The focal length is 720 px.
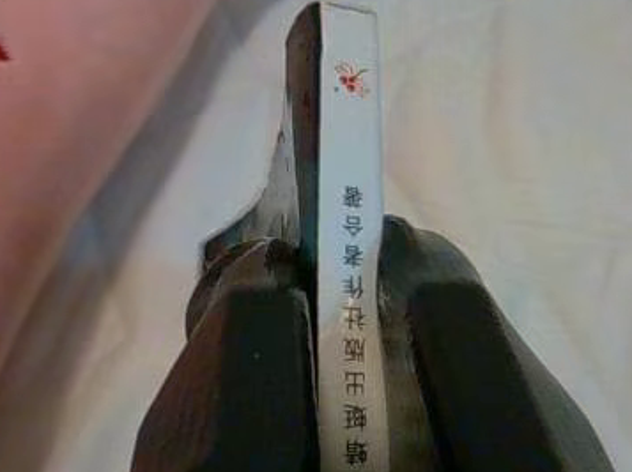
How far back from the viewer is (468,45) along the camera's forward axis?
0.326 m

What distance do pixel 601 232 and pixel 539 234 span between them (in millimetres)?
22

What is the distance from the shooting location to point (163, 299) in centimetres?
25.9

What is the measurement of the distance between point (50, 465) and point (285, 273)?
179mm

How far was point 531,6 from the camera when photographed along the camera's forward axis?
1.108 feet

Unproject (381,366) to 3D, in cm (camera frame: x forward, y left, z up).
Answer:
(8.0, -0.7, -1.4)

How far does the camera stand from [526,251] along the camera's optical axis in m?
0.264

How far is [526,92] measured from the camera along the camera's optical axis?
30.7 cm

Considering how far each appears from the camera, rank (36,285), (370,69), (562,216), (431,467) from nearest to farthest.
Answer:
(431,467) < (370,69) < (36,285) < (562,216)

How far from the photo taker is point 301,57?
0.103 meters

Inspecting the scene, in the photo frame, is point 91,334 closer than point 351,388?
No

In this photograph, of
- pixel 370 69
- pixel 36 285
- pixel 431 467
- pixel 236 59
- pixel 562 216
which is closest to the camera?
pixel 431 467

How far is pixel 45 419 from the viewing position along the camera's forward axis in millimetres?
235

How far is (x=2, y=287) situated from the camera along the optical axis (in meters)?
0.203

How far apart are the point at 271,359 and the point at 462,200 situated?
0.728ft

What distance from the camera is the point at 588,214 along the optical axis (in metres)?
0.271

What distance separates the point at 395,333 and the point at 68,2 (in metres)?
0.191

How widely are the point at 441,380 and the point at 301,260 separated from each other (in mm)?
28

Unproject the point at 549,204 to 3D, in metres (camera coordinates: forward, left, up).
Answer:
(0.275, -0.087, 0.012)

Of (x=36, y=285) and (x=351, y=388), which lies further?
(x=36, y=285)

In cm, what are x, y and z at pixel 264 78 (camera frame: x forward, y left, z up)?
(32.0, 2.4, 7.1)

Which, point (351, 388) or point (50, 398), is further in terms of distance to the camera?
point (50, 398)
